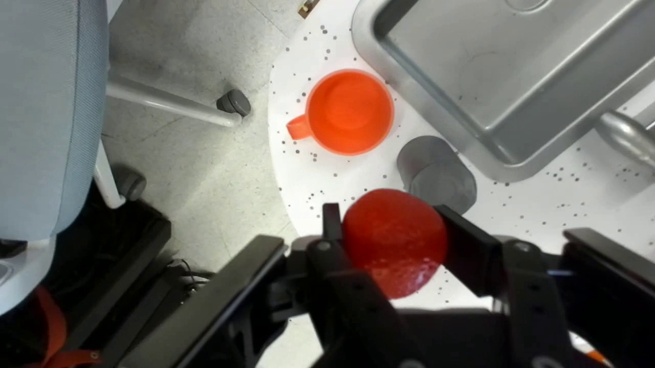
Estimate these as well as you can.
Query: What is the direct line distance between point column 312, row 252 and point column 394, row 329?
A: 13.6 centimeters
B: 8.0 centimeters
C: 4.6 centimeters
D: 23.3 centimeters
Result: C
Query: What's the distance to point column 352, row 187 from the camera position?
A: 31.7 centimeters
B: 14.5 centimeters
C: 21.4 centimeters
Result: A
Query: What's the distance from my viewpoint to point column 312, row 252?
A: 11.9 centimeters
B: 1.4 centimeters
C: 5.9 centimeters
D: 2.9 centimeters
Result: A
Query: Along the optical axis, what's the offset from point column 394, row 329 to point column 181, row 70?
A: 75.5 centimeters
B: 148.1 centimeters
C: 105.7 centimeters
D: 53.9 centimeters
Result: A
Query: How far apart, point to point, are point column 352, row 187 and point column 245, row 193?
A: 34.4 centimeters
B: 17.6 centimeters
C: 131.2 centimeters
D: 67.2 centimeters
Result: D
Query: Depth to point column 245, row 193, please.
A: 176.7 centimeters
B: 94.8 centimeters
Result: B
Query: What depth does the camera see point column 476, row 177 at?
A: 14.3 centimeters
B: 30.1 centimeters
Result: B
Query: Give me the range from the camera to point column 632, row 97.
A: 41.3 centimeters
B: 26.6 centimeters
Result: B
